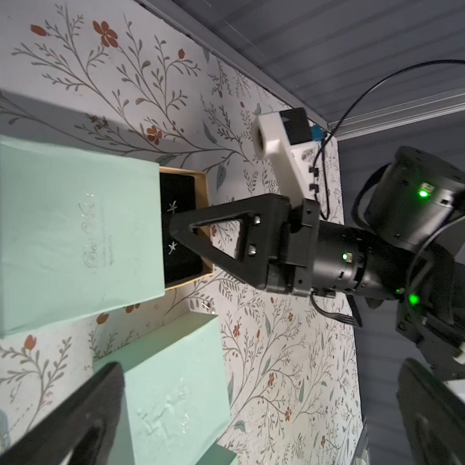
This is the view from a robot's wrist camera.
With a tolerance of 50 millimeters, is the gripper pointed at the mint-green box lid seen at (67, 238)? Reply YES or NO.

NO

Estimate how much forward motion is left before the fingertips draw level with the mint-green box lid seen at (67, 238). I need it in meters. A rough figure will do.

Around 0.07 meters

